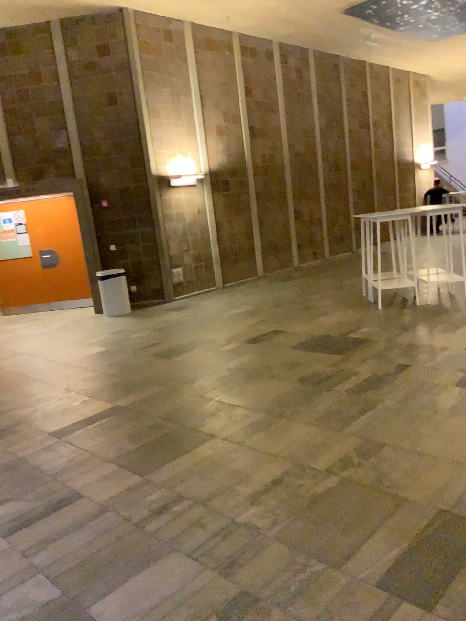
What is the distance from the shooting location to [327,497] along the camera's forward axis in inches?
99.1

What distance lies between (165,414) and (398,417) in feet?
5.39

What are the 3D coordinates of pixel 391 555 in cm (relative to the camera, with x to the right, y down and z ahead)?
(64, 101, 207)

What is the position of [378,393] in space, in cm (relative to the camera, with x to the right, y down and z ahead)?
(106, 65, 374)

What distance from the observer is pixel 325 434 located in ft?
10.5

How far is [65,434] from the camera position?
12.1 feet

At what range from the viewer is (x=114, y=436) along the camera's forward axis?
3.54 metres

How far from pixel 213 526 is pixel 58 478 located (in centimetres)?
114

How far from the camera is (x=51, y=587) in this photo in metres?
2.14

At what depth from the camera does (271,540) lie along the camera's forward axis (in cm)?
225

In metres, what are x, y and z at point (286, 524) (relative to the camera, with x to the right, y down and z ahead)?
(0.25, 1.01, 2.35)

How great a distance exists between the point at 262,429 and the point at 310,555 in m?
1.28

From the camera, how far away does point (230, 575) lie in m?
2.07

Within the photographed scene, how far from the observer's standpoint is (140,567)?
2.18 metres

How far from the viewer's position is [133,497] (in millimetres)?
2744

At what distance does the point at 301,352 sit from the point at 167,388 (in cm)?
135
